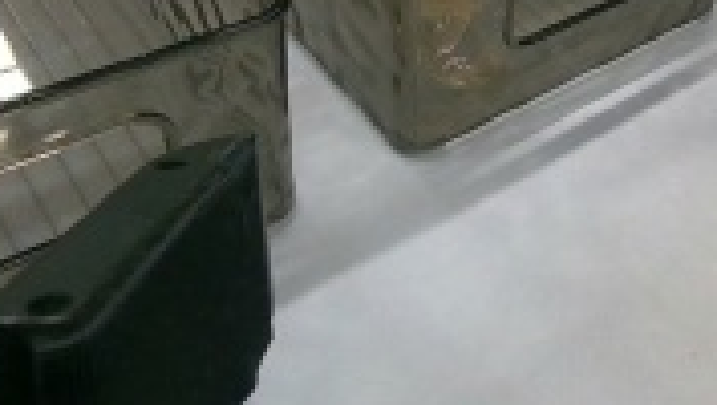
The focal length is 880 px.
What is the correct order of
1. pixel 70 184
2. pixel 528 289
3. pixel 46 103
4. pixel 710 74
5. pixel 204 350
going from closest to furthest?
pixel 204 350 < pixel 46 103 < pixel 528 289 < pixel 70 184 < pixel 710 74

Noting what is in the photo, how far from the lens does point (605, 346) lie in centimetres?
23.5

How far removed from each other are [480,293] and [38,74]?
0.523 feet

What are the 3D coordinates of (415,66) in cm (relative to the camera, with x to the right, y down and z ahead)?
(1.6, -3.9, 24.9)

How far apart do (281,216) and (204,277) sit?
0.18m

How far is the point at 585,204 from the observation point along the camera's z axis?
266 mm

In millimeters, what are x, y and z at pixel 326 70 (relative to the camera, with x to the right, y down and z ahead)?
(-10, -45, 302)

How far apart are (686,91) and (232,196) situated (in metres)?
0.24

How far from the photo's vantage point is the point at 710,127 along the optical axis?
0.937 feet

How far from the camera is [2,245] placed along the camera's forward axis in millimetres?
258

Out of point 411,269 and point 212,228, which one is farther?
point 411,269

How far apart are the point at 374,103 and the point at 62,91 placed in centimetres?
11.1

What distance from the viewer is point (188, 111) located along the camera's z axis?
0.21 meters

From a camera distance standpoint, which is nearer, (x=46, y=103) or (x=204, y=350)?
(x=204, y=350)

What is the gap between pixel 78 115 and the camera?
0.645 ft

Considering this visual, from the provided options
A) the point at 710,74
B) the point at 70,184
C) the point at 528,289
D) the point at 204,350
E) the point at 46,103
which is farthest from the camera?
the point at 710,74

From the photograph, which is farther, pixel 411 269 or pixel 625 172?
pixel 625 172

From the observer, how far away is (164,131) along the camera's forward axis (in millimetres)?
216

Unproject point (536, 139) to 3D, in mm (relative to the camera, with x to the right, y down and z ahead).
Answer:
(58, -20, 284)

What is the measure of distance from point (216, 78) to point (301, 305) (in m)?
0.07

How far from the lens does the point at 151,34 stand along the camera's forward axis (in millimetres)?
313

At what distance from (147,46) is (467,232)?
0.13m

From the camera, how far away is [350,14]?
26.6cm
